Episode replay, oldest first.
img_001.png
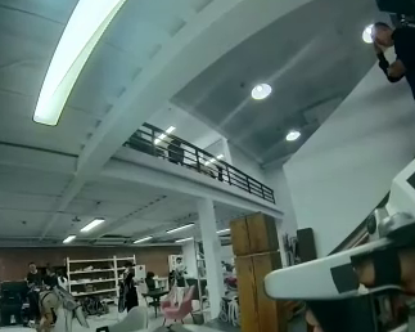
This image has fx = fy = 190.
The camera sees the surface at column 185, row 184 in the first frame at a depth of 3.60 m.
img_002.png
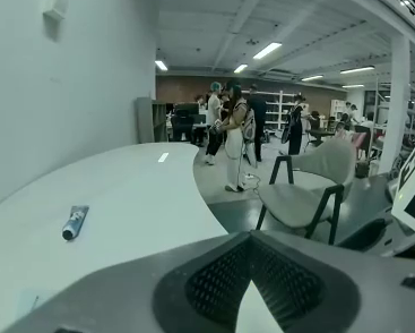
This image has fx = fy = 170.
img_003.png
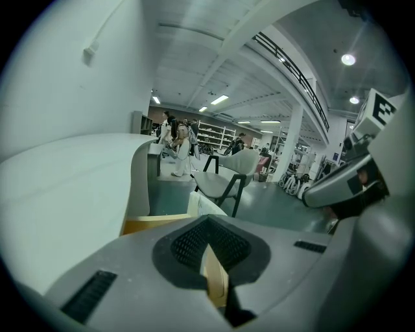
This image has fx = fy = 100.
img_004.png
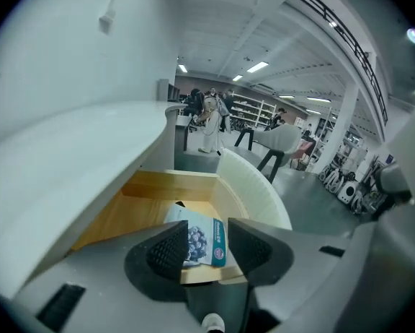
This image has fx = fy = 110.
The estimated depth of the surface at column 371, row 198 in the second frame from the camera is 1.48 m.
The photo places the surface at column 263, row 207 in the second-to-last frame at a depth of 1.41 m.
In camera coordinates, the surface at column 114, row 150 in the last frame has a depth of 0.07 m.
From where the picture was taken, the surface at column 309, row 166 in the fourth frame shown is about 2.28 m away.
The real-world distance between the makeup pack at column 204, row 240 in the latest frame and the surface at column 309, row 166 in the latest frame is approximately 3.43 m.
